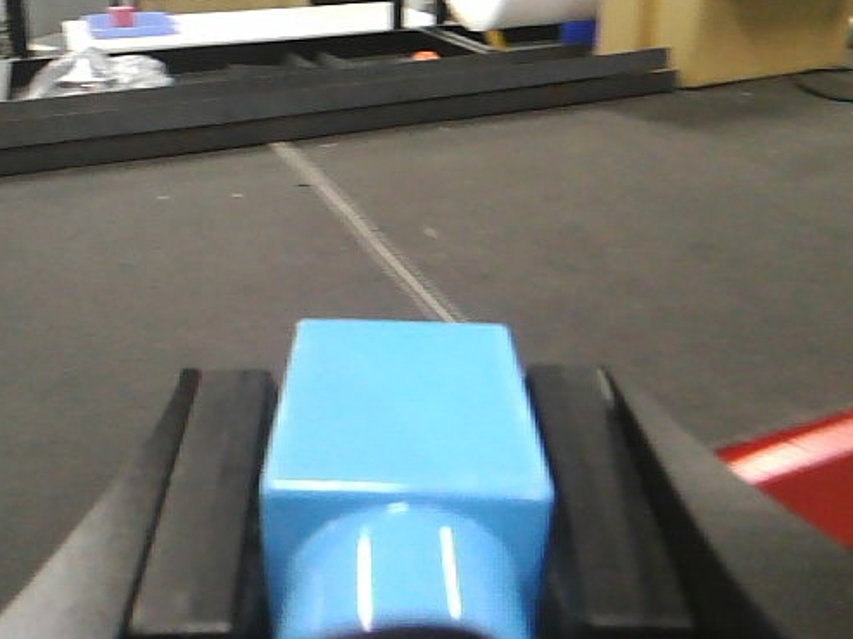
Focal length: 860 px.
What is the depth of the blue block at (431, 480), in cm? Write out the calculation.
Physical size ≈ 3.0 cm
Endpoints: (261, 480), (553, 480)
Apparent size = 553 - 261 = 292 px
Depth = focal length × physical size / apparent size = 860 × 3.0 / 292 = 8.8 cm
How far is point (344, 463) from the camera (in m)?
0.088
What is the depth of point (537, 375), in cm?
11.0
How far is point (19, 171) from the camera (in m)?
1.182
